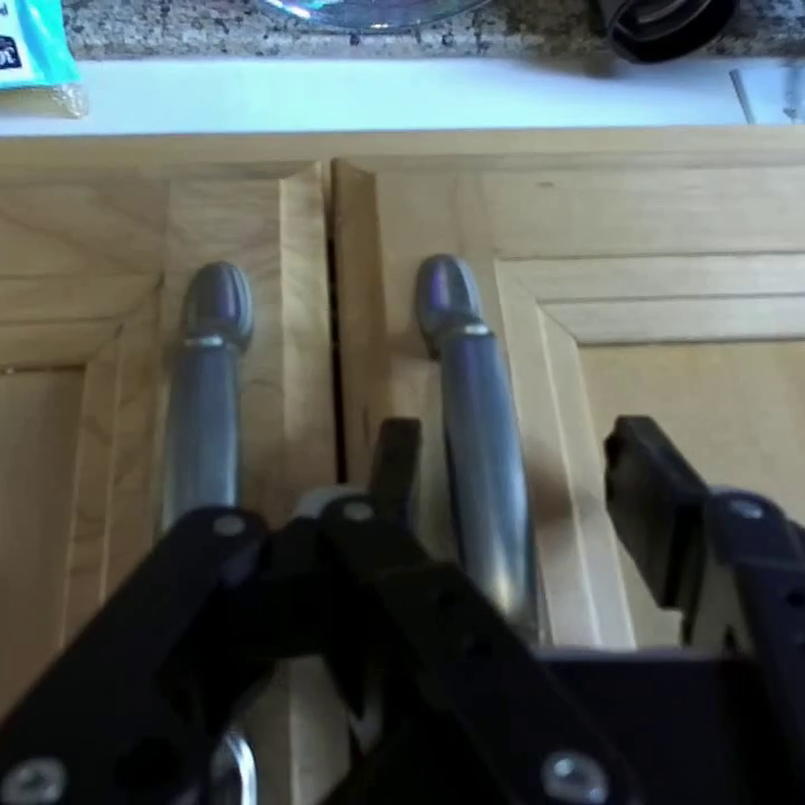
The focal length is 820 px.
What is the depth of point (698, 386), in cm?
19.8
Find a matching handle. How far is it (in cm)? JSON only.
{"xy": [479, 412], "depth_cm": 15.6}
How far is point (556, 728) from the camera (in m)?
0.074
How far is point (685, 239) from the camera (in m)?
0.209
